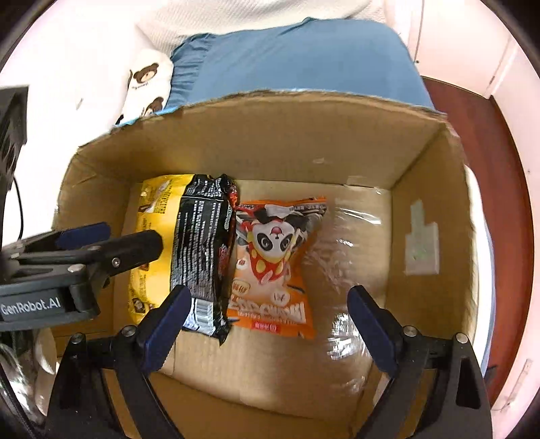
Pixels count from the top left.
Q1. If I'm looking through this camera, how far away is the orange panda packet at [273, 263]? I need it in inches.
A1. Around 5 in.

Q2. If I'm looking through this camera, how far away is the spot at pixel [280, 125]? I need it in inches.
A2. Around 4 in.

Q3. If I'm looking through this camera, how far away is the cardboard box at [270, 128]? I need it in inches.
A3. Around 4 in.

